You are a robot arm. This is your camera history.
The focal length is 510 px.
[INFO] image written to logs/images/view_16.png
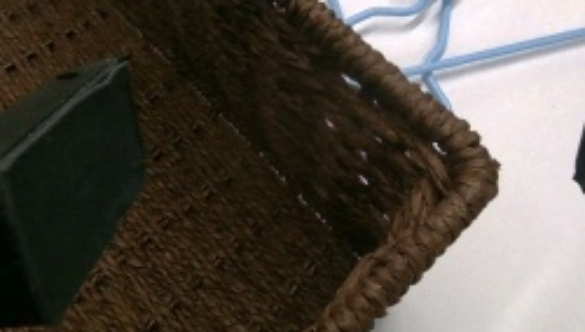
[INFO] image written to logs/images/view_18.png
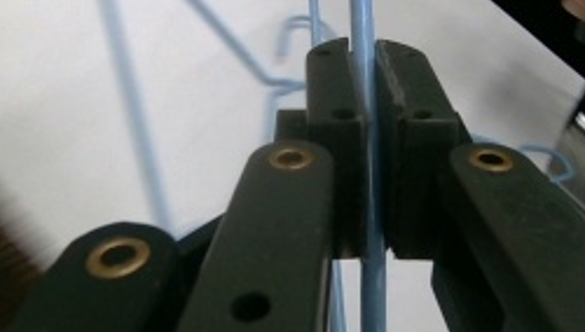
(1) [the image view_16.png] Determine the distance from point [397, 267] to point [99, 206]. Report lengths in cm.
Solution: about 5.0 centimetres
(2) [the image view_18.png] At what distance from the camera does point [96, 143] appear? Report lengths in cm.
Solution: about 31.2 centimetres
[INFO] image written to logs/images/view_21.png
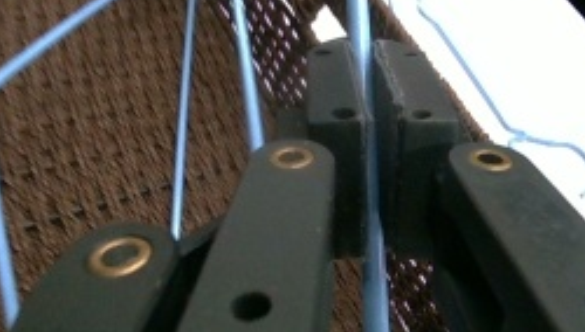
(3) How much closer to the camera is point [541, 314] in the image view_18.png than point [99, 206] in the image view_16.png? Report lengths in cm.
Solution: 3.1 centimetres
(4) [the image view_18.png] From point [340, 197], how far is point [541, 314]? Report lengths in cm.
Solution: about 4.4 centimetres
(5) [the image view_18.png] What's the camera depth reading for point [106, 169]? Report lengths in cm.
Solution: about 30.6 centimetres
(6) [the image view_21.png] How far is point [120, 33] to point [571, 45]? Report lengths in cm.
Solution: about 53.1 centimetres
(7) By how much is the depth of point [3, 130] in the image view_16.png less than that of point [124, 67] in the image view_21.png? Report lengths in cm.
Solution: 23.7 centimetres
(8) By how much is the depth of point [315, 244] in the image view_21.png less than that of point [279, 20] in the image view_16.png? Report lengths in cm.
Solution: 5.6 centimetres
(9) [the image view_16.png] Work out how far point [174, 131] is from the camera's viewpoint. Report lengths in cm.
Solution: about 22.7 centimetres
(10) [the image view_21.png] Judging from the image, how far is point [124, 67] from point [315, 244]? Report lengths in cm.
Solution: about 27.5 centimetres
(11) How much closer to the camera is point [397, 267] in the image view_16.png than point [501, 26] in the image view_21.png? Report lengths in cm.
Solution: 45.5 centimetres
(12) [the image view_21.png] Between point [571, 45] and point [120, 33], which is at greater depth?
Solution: point [571, 45]
